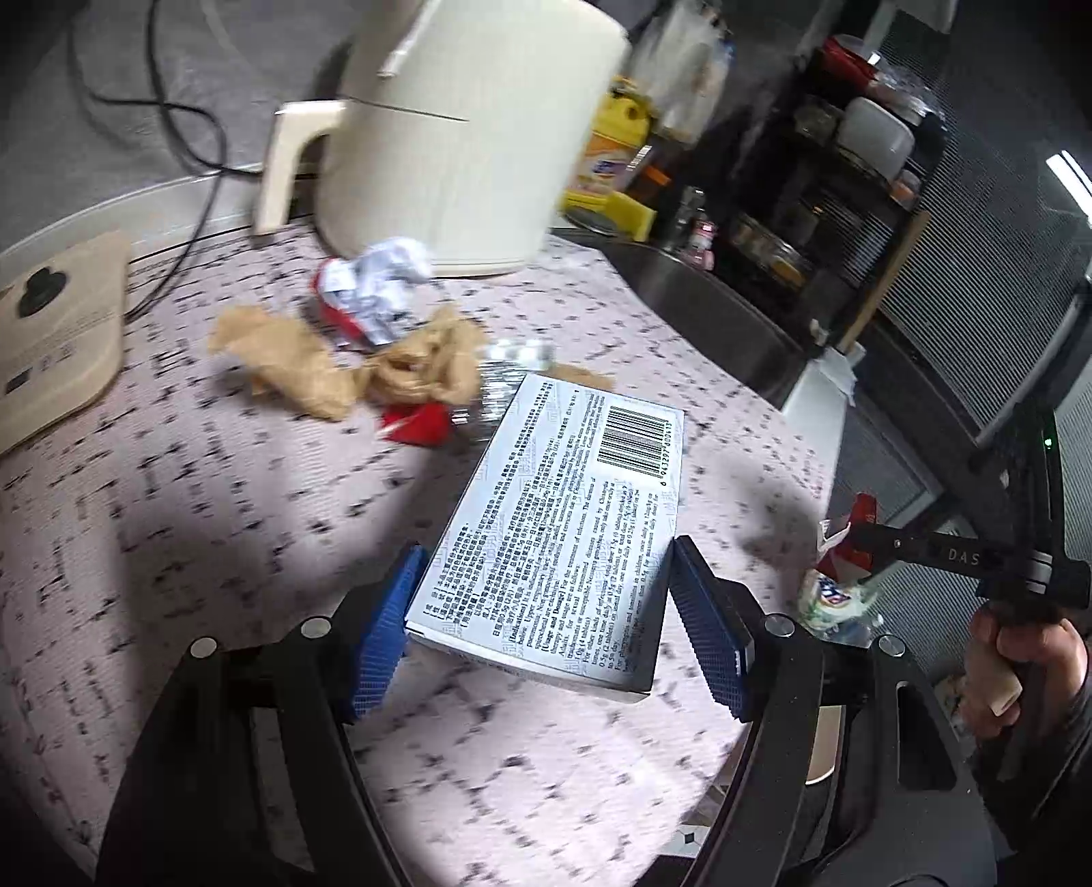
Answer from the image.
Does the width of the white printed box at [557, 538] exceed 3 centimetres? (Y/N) Y
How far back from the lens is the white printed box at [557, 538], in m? It's roughly 0.113 metres from the lens.
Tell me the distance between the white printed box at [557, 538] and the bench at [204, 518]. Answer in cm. Straight line: 15.4 centimetres.
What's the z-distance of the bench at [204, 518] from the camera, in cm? That's 13.6 centimetres.
